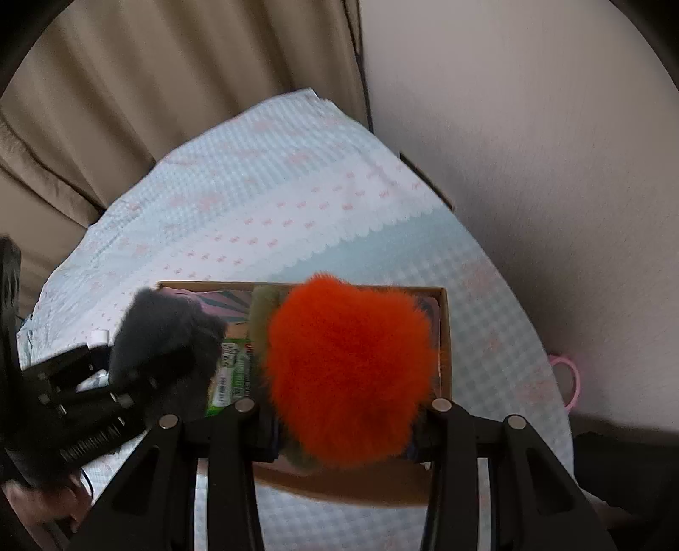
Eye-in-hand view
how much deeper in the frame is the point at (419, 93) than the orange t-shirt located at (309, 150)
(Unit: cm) Not in the image.
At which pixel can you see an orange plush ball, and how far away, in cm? (348, 364), 7.4 centimeters
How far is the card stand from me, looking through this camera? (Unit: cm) Can't see any card stand.
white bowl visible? No.
